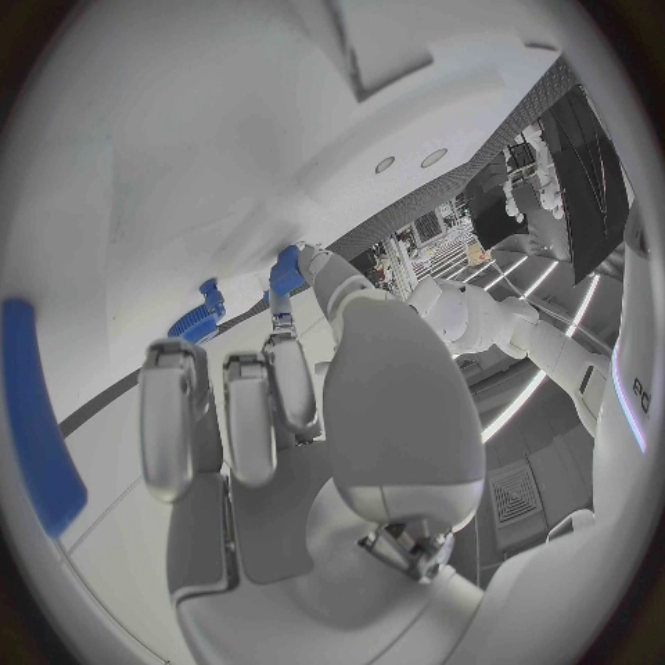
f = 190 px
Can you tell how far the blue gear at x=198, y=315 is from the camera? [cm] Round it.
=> 15 centimetres or so.
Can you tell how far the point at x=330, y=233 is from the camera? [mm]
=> Depth: 182 millimetres.
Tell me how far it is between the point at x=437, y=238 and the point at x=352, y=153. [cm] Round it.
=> About 256 centimetres, straight-line.
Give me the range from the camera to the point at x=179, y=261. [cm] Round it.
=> I'd estimate 8 centimetres.
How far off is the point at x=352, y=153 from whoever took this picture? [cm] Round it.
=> Maybe 7 centimetres.
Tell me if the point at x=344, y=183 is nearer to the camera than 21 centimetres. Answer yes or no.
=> yes
